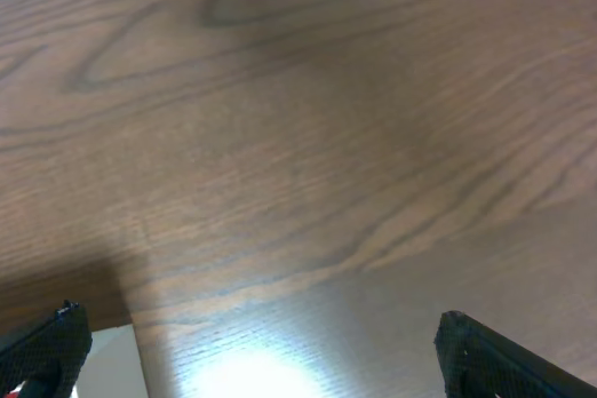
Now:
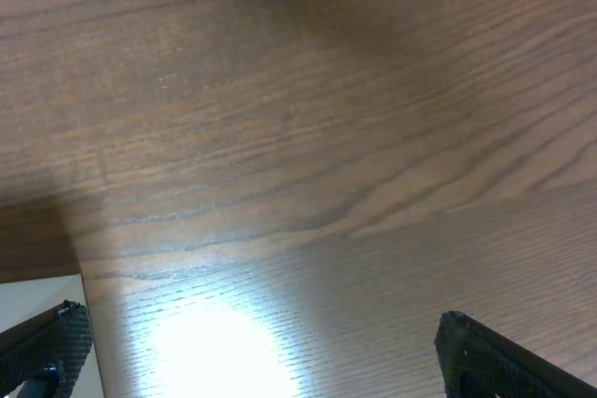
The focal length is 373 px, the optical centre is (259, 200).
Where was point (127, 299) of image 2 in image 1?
[173, 343]
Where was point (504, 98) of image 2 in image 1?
[482, 135]
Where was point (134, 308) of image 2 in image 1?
[179, 351]
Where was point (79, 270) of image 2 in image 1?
[131, 320]
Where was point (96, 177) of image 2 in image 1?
[141, 239]
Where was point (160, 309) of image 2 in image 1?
[202, 350]
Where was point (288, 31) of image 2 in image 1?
[288, 104]
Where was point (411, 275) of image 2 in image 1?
[425, 300]
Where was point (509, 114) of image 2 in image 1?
[489, 148]
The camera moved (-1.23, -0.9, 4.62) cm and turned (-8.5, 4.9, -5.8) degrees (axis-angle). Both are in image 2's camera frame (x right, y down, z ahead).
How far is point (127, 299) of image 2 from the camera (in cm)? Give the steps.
In image 1: (173, 343)
Lens distortion: small
Without the rotation = (173, 343) rotated by (8.5, -4.9, 5.8) degrees = (132, 275)
Parallax in y = 275 - 299 = -24 px
Pixels from centre = 275 - 200 = 75 px
Depth = (focal length × move down - pixels from centre × move ahead) / parallax = (373 × (-0.9) - 75 × 4.62) / (-24) = (-335.7 - 346.5) / (-24) = -682.2 / (-24) = 28.4 cm
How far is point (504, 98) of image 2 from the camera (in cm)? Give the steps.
In image 1: (482, 135)
Lens distortion: small
Without the rotation = (482, 135) rotated by (8.5, -4.9, 5.8) degrees = (455, 102)
Parallax in x = 455 - 504 = -49 px
Pixels from centre = 455 - 259 = 196 px
Depth = (focal length × move right - pixels from centre × move ahead) / parallax = (373 × (-1.23) - 196 × 4.62) / (-49) = (-458.79 - 905.52) / (-49) = -1364.31 / (-49) = 27.8 cm
